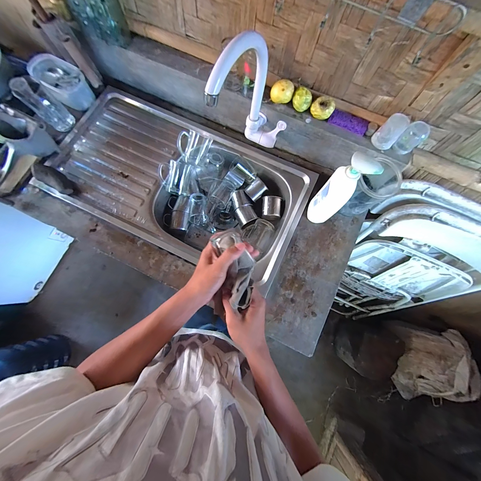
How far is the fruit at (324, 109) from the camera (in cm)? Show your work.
Edges: (310, 108), (335, 108)
Actual size: about 6.5 cm
Size in pixels = 335 - 310 = 25 px
Focal length: about 210 px
Distance from the camera = focal length * actual size / size in pixels = 210 * 6.5 / 25 = 54.6 cm
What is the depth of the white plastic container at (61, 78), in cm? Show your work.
Edges: (35, 55), (91, 105)
Actual size: about 23.4 cm
Size in pixels = sqrt((91 - 35)^2 + (105 - 55)^2) = 75 px
Distance from the camera = focal length * actual size / size in pixels = 210 * 23.4 / 75 = 65.5 cm
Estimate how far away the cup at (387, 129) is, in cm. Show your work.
Edges: (404, 114), (375, 148)
Actual size: about 10.8 cm
Size in pixels = sqrt((404 - 375)^2 + (148 - 114)^2) = 45 px
Distance from the camera = focal length * actual size / size in pixels = 210 * 10.8 / 45 = 50.4 cm
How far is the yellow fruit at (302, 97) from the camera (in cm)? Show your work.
Edges: (301, 85), (301, 112)
Actual size: about 7.0 cm
Size in pixels = 112 - 85 = 27 px
Distance from the camera = focal length * actual size / size in pixels = 210 * 7.0 / 27 = 54.4 cm
